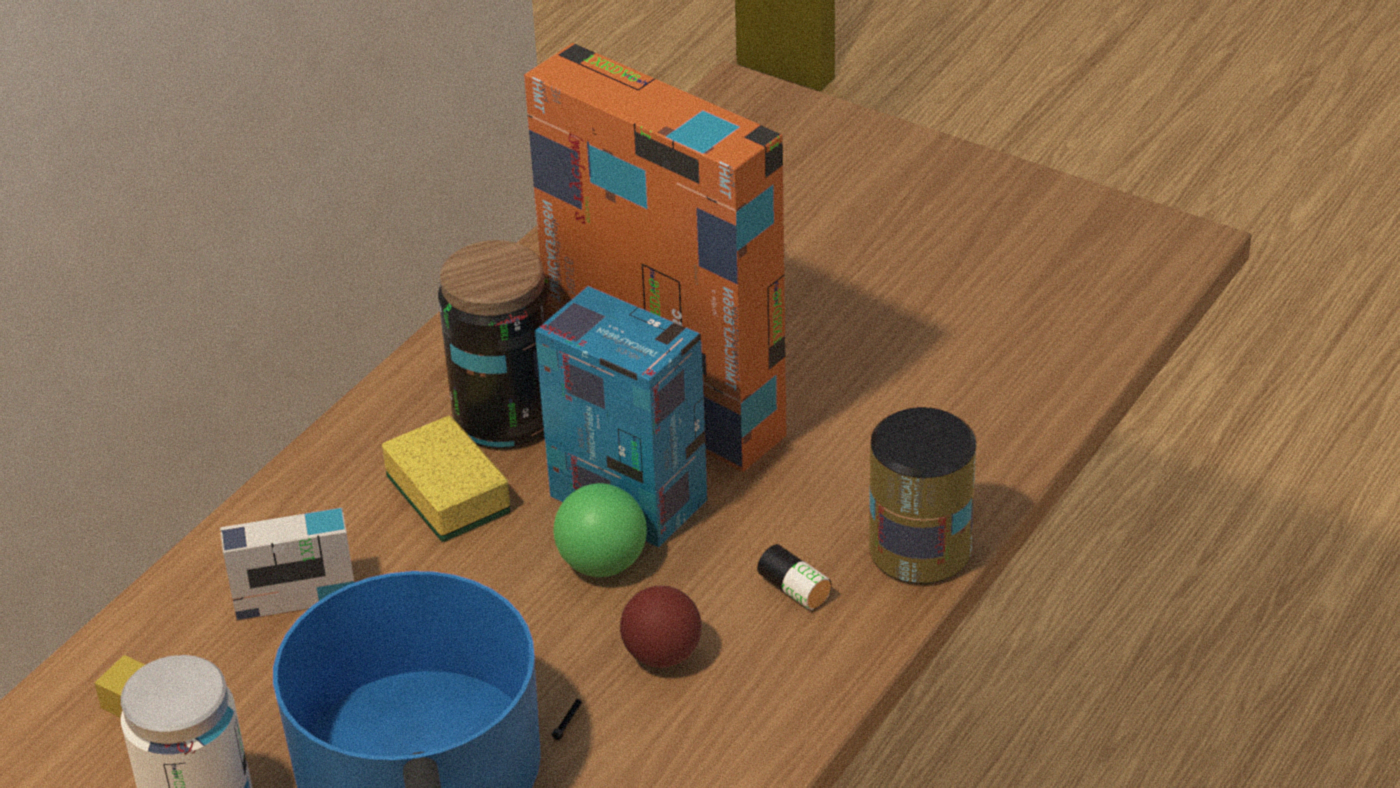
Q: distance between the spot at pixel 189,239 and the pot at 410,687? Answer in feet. 1.8 ft.
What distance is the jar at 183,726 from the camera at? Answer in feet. 5.5 ft.
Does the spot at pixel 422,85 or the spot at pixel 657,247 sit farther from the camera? The spot at pixel 422,85.
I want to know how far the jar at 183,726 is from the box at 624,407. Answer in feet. 1.3 ft.
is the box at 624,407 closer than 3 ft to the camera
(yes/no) No.
